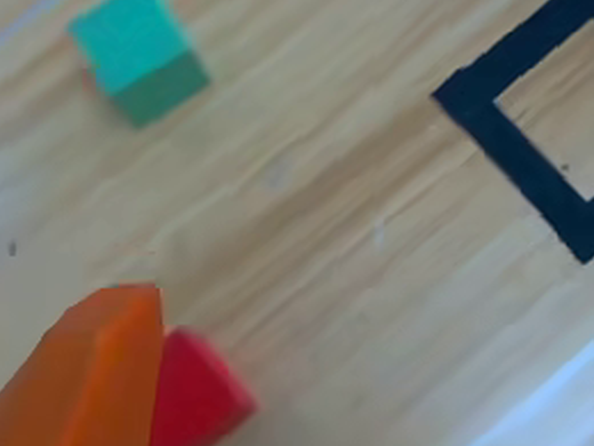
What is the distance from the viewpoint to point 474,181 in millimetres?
396

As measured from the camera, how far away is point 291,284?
0.395 metres

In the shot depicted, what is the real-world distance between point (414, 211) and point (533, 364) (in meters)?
0.084

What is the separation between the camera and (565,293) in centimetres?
37.9

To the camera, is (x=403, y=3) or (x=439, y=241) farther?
(x=403, y=3)

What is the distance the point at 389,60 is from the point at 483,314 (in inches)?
4.91

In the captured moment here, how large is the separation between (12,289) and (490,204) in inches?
8.47

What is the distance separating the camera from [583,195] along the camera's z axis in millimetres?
389

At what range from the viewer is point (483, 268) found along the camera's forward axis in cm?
38.6

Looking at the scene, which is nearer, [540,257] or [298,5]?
[540,257]

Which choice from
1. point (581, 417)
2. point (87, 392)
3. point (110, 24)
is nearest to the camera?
point (87, 392)

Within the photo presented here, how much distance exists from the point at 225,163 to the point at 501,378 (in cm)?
15.5

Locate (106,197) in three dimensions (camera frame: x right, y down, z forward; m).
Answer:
(-0.085, -0.011, 0.415)

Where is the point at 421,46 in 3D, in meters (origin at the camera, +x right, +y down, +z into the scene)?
(0.058, -0.081, 0.415)

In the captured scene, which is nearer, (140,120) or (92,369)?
(92,369)

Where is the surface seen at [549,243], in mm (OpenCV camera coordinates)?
(110, 9, 386)

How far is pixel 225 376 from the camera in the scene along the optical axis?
0.354 metres

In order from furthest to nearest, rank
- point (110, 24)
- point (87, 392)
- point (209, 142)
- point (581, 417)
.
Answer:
point (209, 142) > point (110, 24) > point (581, 417) > point (87, 392)

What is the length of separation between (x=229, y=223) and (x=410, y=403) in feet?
0.369

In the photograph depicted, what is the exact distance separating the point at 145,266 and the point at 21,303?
5.7cm

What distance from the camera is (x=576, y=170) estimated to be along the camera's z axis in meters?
0.392

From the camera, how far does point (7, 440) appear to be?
10.0 centimetres

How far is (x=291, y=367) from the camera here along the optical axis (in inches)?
15.20
